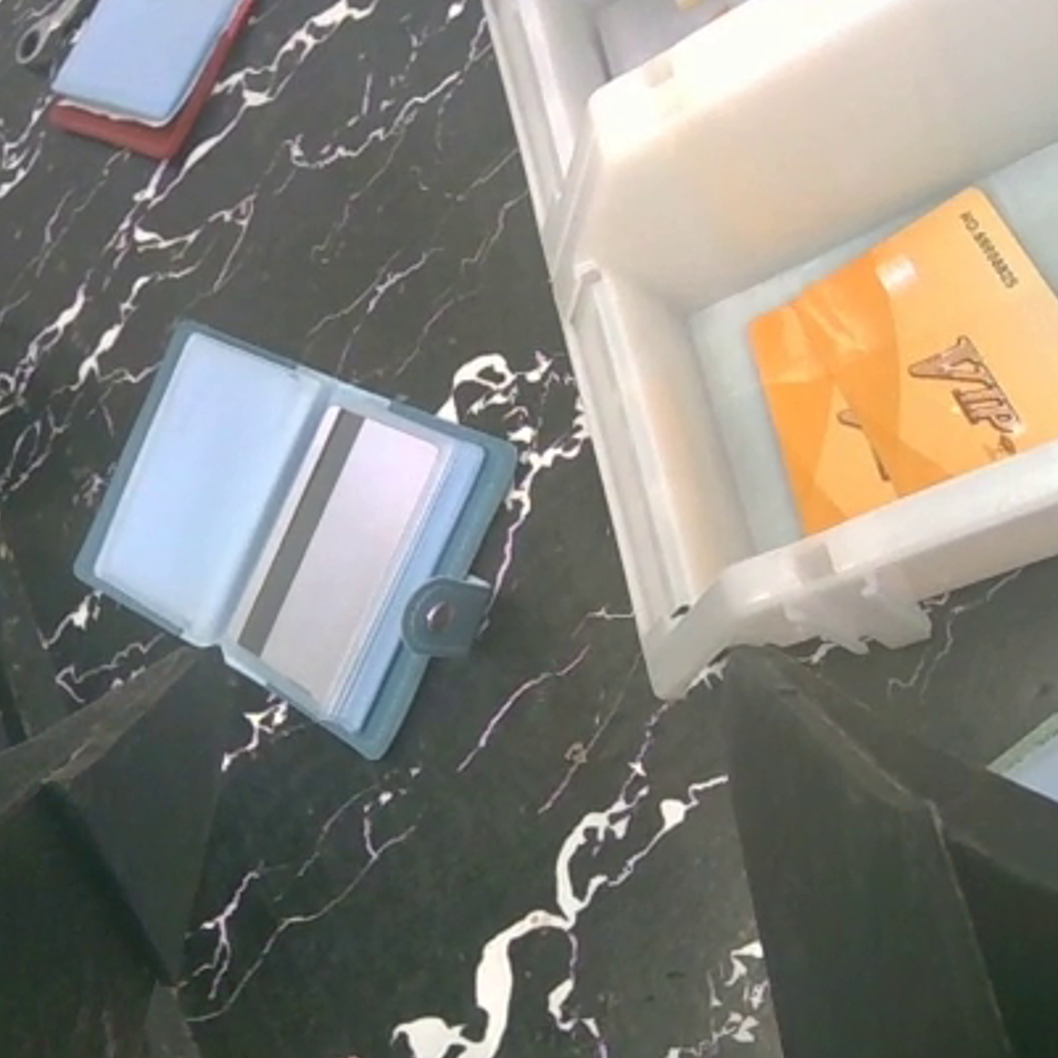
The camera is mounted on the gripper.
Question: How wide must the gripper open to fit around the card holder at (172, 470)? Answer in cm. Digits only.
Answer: 10

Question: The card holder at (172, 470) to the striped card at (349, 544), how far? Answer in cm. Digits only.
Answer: 8

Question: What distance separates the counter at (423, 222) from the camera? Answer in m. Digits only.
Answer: 0.40

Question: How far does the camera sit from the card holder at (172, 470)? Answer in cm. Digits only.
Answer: 41

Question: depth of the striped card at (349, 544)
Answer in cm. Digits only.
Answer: 36

